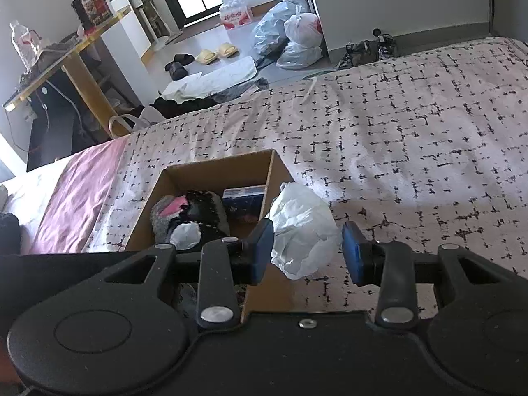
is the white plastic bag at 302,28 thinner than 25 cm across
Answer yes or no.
yes

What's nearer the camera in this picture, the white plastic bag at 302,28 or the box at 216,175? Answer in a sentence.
It's the box.

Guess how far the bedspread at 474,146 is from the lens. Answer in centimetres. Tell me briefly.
36.0 cm.

